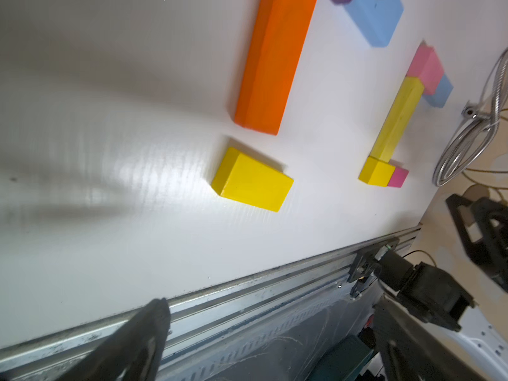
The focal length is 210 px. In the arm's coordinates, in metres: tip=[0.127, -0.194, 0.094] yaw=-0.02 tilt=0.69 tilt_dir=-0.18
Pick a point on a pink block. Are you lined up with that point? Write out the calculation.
Pink block: pixel (426, 68)
Spot straight below the gripper: (197, 213)
Error right in the image ≈ 0.260 m
Error up in the image ≈ 0.072 m
Image right, in the arm's axes = (cos(yaw), sin(yaw)) = (cos(-0.02), sin(-0.02)) = (1.000, -0.020)
Image up, in the arm's axes = (-sin(yaw), cos(yaw)) = (0.020, 1.000)
Move = error right * image right + error up * image up = 0.260 * (1.000, -0.020) + 0.072 * (0.020, 1.000) = (0.261, 0.067) m
New position = tip + move = (0.127, -0.194) + (0.261, 0.067) = (0.388, -0.127) m
Distance to move = sqrt(0.261^2 + 0.067^2) = 0.269 m
Lined up (within 0.02 m)? 0.269 >= 0.02, so no
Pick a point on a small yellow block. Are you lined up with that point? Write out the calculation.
Small yellow block: pixel (377, 171)
Spot straight below the gripper: (197, 213)
Error right in the image ≈ 0.215 m
Error up in the image ≈ -0.032 m (as if seen from straight overhead; perspective puts the point's pixel above the landing spot)
Image right, in the arm's axes = (cos(yaw), sin(yaw)) = (cos(-0.02), sin(-0.02)) = (1.000, -0.020)
Image up, in the arm's axes = (-sin(yaw), cos(yaw)) = (0.020, 1.000)
Move = error right * image right + error up * image up = 0.215 * (1.000, -0.020) + (-0.032) * (0.020, 1.000) = (0.214, -0.036) m
New position = tip + move = (0.127, -0.194) + (0.214, -0.036) = (0.341, -0.230) m
Distance to move = sqrt(0.214^2 + (-0.036)^2) = 0.217 m
Lined up (within 0.02 m)? 0.217 >= 0.02, so no
